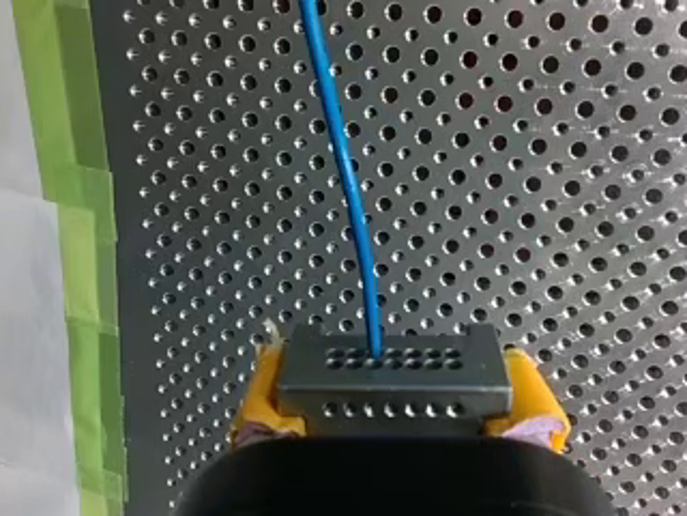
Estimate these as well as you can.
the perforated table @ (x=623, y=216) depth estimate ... 333 mm
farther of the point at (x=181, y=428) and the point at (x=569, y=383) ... the point at (x=181, y=428)
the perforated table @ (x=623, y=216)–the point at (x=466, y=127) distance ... 95 mm
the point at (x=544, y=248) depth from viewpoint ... 350 mm
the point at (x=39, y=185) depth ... 429 mm
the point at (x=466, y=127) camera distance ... 340 mm
